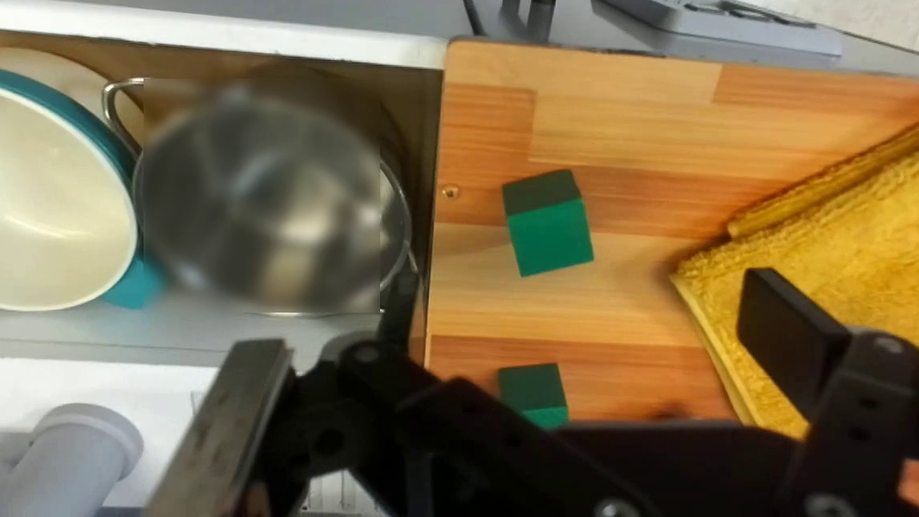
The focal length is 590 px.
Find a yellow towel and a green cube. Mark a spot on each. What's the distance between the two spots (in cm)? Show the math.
Yellow towel: pixel (881, 235), depth ~ 24.6 cm
Green cube: pixel (546, 215), depth ~ 22.1 cm
Difference across the image ~ 14.3 cm
Depth difference = 24.6 - 22.1 = 2.5 cm
Distance = sqrt(difference across the image**2 + depth difference**2) = sqrt(14.3**2 + 2.5**2) = 14.5 cm
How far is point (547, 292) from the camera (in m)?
0.265
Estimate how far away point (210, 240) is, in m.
0.297
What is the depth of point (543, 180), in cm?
23.5
